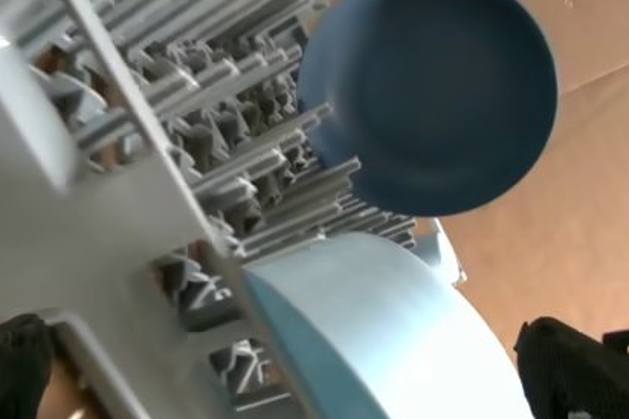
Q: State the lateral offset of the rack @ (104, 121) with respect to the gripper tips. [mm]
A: 63 mm to the left
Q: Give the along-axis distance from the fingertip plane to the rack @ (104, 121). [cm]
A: 8.9 cm
